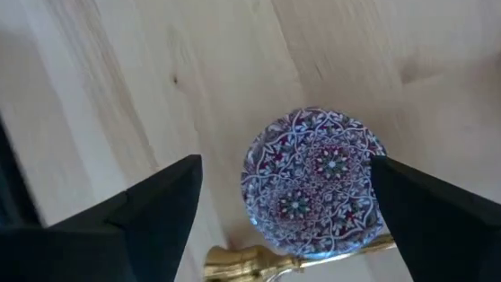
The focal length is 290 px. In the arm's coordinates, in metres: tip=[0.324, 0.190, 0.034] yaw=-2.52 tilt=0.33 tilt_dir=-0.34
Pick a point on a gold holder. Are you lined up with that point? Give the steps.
Gold holder: pixel (273, 259)
Where the gripper would land: (293, 163)
Gap right in the image ≈ -0.011 m
Gap up in the image ≈ -0.053 m
Image right, in the arm's axes = (cos(yaw), sin(yaw)) = (cos(-2.52), sin(-2.52)) = (-0.813, -0.582)
Image up, in the arm's axes = (-sin(yaw), cos(yaw)) = (0.582, -0.813)
Move = gap right × image right + gap up × image up = -0.011 × (-0.813, -0.582) + (-0.053) × (0.582, -0.813) = (-0.022, 0.049) m
Goal = tip + move = (0.324, 0.190) + (-0.022, 0.049) = (0.302, 0.239) m
Length of the move = √((-0.022)² + 0.049²) = 0.054 m
Lined up (within 0.02 m)? 0.054 ≥ 0.02, so no
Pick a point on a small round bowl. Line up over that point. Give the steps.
Small round bowl: pixel (317, 180)
Where the gripper would land: (293, 163)
Gap right in the image ≈ 0.010 m
Gap up in the image ≈ -0.007 m
Image right, in the arm's axes = (cos(yaw), sin(yaw)) = (cos(-2.52), sin(-2.52)) = (-0.813, -0.582)
Image up, in the arm's axes = (-sin(yaw), cos(yaw)) = (0.582, -0.813)
Move = gap right × image right + gap up × image up = 0.010 × (-0.813, -0.582) + (-0.007) × (0.582, -0.813) = (-0.012, 0.000) m
Goal = tip + move = (0.324, 0.190) + (-0.012, 0.000) = (0.312, 0.190) m
Length of the move = √((-0.012)² + 0.000²) = 0.012 m
Lined up already (within 0.02 m)? 0.012 < 0.02, so yes
